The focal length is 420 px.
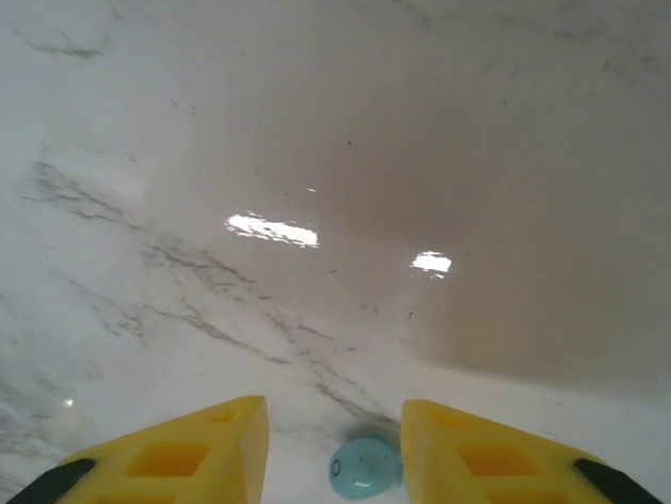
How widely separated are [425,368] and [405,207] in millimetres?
43

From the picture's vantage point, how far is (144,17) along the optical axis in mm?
82

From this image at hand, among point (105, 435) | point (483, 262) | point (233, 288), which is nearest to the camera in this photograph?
point (483, 262)

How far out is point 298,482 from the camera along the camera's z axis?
5.81 inches

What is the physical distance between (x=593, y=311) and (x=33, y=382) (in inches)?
8.07

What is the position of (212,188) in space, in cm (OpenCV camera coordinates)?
(-2.8, -1.5, 9.7)

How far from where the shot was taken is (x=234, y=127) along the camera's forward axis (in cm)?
8.8

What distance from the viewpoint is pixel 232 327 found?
0.119 m

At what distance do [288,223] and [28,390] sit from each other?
16.3cm

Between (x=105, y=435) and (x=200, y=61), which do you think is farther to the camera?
(x=105, y=435)

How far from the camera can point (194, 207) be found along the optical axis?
10.2 centimetres

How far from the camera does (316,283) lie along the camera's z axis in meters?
0.101

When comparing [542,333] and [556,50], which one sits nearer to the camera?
[556,50]

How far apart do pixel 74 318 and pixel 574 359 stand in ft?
0.491

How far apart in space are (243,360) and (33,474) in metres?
0.197

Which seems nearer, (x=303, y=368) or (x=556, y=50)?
(x=556, y=50)

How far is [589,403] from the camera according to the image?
94 mm

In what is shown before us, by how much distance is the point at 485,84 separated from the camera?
0.070 metres

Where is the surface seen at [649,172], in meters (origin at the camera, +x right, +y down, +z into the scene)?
(0.051, -0.013, 0.069)

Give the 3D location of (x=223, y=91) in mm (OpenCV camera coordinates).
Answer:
(-23, -33, 85)

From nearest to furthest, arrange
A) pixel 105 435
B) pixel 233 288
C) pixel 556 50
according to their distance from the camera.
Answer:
pixel 556 50
pixel 233 288
pixel 105 435

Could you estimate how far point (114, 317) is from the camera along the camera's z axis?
13.4cm
